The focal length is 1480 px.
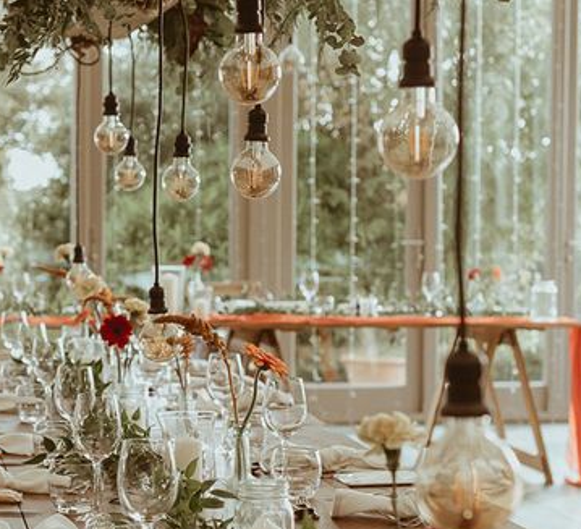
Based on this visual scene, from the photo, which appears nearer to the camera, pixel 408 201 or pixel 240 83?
pixel 240 83

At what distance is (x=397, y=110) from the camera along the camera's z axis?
2.03 m

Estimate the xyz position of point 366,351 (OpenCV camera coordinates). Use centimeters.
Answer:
(52, 59, 1011)

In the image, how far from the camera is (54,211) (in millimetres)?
9773

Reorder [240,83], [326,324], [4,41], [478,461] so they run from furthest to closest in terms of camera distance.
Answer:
[326,324], [4,41], [240,83], [478,461]

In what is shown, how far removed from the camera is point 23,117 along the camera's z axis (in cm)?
974

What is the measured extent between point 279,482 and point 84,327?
299 centimetres

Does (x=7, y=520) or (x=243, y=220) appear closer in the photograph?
(x=7, y=520)

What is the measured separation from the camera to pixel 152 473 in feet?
7.57

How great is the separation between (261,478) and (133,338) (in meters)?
1.86

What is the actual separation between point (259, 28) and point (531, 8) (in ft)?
26.2

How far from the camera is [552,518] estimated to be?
22.8 ft

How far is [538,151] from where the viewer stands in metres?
10.3

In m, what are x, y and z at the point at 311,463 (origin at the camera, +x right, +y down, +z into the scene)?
(0.04, 0.37, 2.76)

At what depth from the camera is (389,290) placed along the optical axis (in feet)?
33.3

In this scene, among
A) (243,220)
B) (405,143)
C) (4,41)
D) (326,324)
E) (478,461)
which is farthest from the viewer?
(243,220)

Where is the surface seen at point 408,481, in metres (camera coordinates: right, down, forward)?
(0.27, 0.50, 3.44)

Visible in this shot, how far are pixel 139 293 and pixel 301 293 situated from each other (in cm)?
112

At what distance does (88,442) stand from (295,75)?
7359mm

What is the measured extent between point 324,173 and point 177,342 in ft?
22.0

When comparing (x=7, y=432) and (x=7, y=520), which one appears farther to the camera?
(x=7, y=432)

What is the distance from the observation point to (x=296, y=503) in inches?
114

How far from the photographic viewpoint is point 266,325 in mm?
8243
